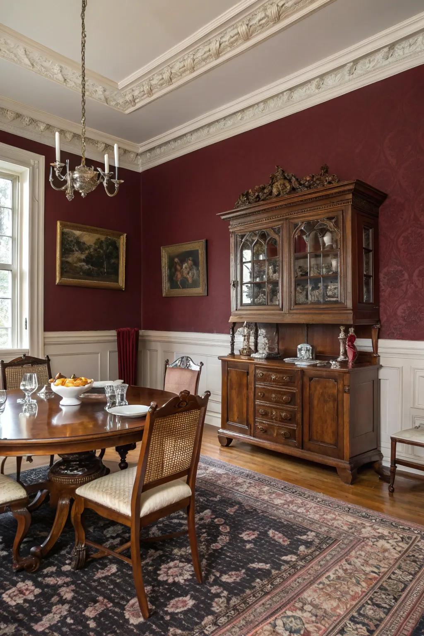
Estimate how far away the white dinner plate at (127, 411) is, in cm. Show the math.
Opposite edges: (106, 410), (148, 410)
True size ≈ 24.4 cm
Size in the image = 148 - 106 = 42 px
Focal length ≈ 430 px
Distance from the camera = focal length * true size / size in the image = 430 * 24.4 / 42 = 249.8 cm
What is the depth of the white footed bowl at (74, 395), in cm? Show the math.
Opposite edges: (51, 387), (92, 386)
True size ≈ 26.4 cm
Size in the image = sqrt((92 - 51)^2 + (387 - 386)^2) = 41 px
Distance from the camera = focal length * true size / size in the image = 430 * 26.4 / 41 = 276.9 cm
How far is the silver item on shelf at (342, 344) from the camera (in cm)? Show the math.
Opposite edges: (342, 325), (342, 363)
True size ≈ 33.6 cm
Size in the image = 363 - 325 = 38 px
Distance from the camera = focal length * true size / size in the image = 430 * 33.6 / 38 = 380.2 cm
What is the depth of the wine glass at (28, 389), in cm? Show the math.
Opposite edges: (28, 372), (28, 402)
True size ≈ 19.0 cm
Size in the image = 402 - 372 = 30 px
Distance from the camera = focal length * true size / size in the image = 430 * 19.0 / 30 = 272.3 cm
